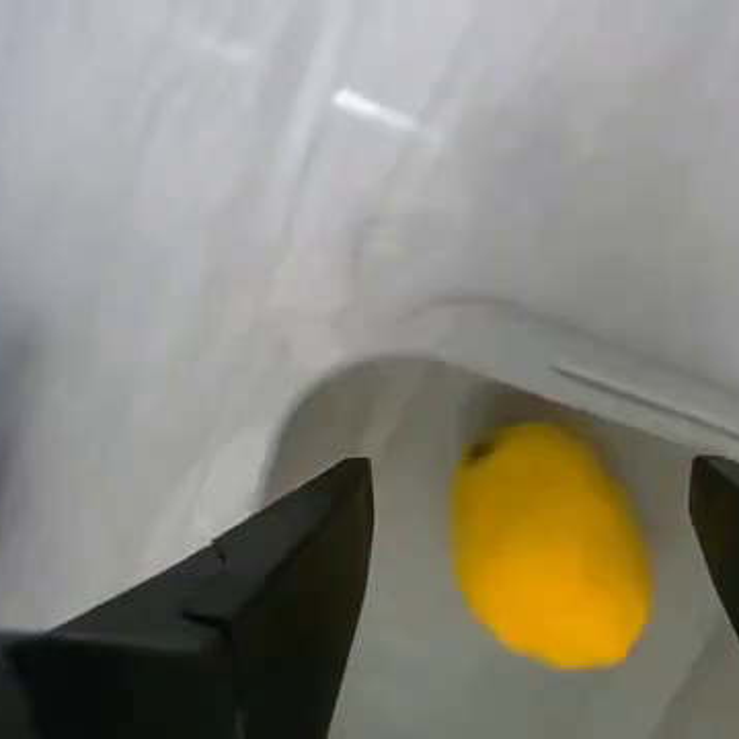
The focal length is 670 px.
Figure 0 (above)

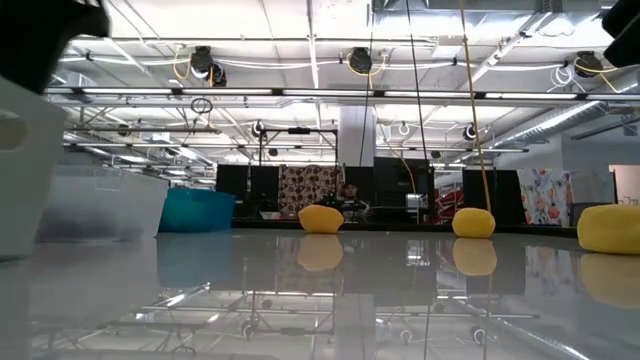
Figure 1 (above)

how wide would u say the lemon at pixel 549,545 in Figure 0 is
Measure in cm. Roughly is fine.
5 centimetres

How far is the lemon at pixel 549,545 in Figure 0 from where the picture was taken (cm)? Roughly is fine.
15 centimetres

